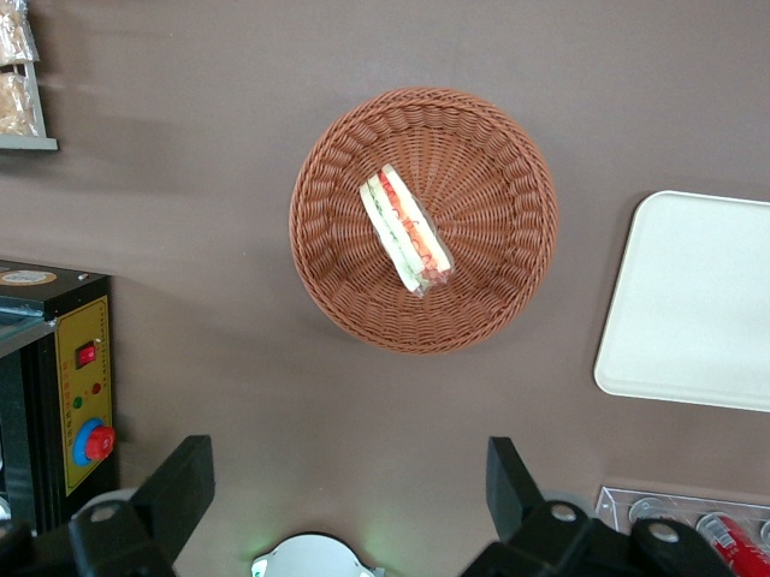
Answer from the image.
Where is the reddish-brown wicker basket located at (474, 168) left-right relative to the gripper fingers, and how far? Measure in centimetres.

right by 11.3 centimetres

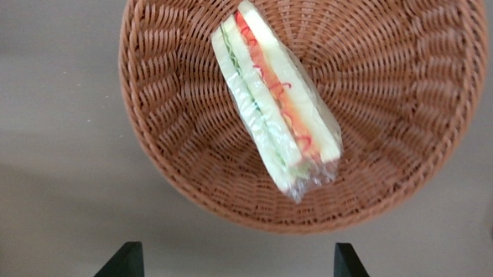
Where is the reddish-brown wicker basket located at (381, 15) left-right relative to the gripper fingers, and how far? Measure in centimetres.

right by 11.3 centimetres

